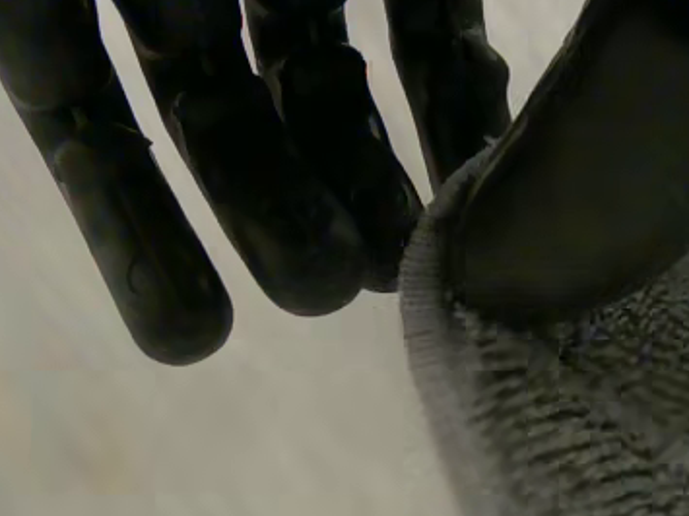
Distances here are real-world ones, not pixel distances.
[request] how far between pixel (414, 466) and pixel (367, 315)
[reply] 11.8 centimeters
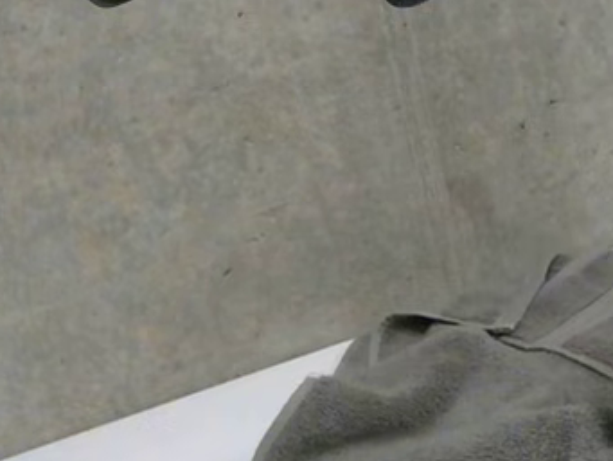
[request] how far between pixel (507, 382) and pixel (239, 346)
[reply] 29.5 centimeters
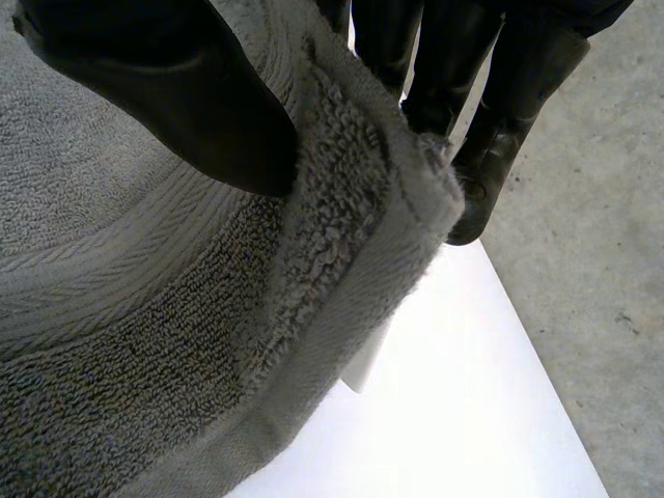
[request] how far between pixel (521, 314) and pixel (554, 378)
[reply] 8.7 centimeters
